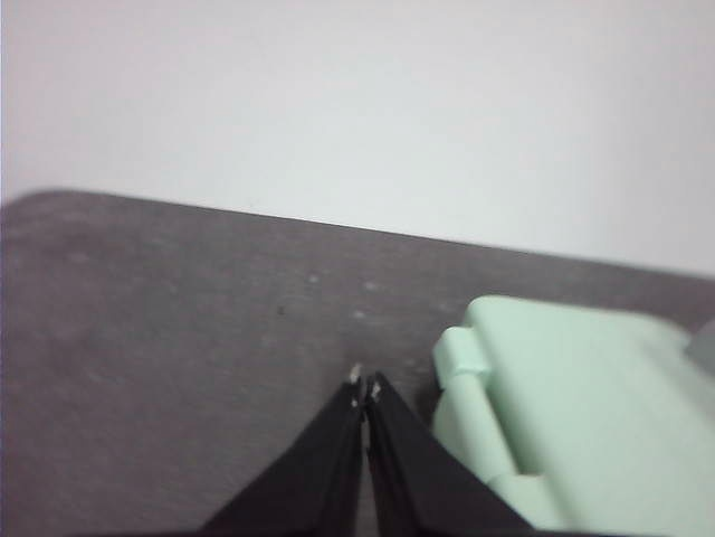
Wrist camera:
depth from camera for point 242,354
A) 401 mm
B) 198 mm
A
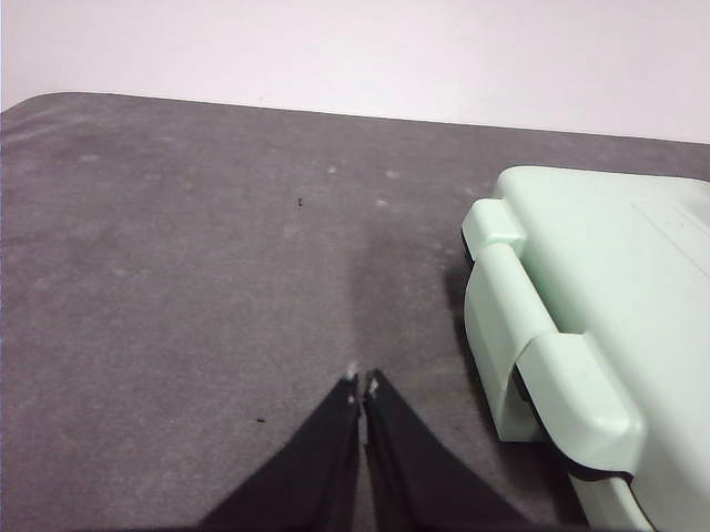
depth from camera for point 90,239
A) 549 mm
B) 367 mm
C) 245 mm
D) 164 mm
B
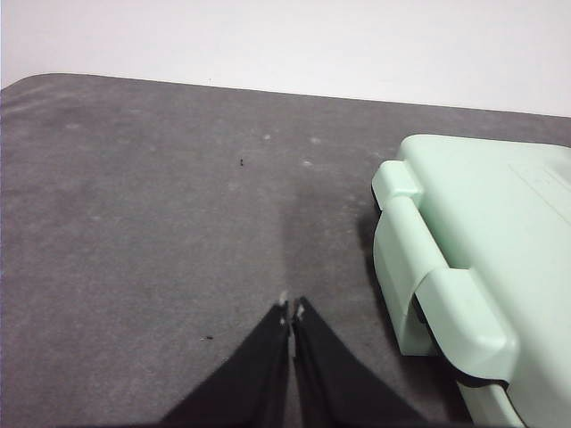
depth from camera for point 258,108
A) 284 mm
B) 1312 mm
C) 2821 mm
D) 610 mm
D
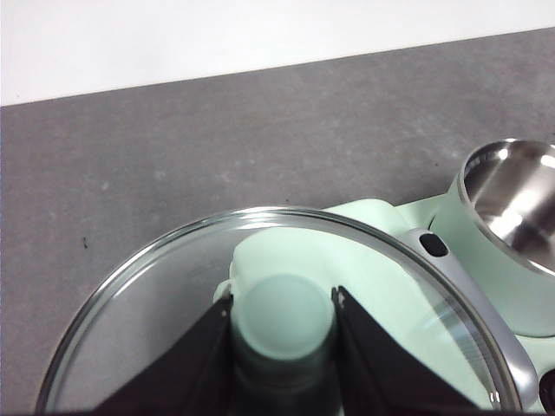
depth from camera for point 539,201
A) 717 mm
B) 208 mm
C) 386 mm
C
